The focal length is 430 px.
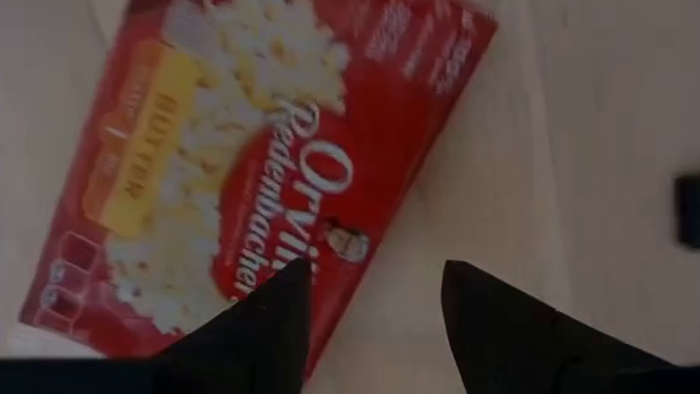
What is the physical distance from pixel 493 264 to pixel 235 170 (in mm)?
94

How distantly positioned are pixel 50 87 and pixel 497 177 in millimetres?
155

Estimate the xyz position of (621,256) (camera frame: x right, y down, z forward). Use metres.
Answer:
(0.096, 0.021, 0.151)

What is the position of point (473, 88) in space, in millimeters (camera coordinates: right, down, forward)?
(41, -36, 142)

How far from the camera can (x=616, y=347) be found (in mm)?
63

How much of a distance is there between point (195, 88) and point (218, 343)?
0.088 metres

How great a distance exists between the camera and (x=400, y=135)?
0.126 m

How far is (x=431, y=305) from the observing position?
0.155 meters

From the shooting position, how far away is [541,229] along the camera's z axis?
15.0cm

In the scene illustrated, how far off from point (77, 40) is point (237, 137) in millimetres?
67

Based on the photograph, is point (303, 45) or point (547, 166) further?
point (547, 166)

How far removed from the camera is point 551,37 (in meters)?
0.138

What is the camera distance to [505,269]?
5.99 inches

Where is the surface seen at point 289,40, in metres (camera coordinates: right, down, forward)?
(-0.017, -0.045, 0.123)

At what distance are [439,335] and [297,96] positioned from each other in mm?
99

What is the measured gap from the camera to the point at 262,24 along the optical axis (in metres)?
0.123

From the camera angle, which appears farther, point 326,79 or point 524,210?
point 524,210

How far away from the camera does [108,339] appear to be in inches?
5.48

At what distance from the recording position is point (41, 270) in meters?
0.137

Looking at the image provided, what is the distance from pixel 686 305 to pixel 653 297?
0.012 metres
